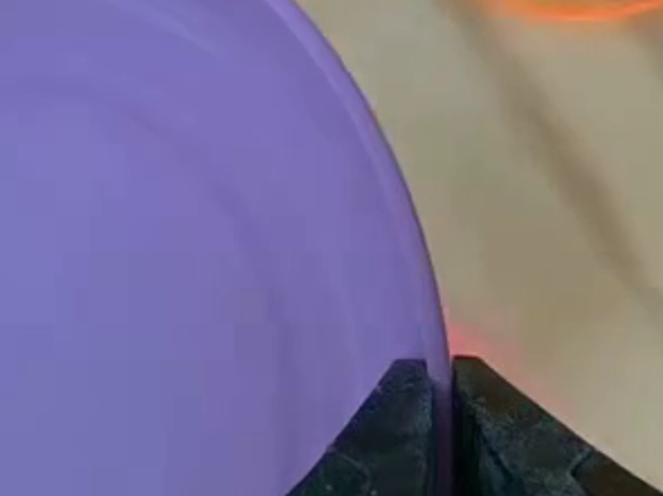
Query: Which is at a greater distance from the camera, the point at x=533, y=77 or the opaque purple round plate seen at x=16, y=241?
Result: point at x=533, y=77
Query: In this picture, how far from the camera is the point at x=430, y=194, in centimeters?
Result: 29.6
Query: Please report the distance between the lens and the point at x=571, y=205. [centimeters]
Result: 26.3
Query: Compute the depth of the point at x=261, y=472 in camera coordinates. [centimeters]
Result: 13.5
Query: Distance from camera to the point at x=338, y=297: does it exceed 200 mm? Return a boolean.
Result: False
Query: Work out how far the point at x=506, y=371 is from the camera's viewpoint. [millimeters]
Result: 287
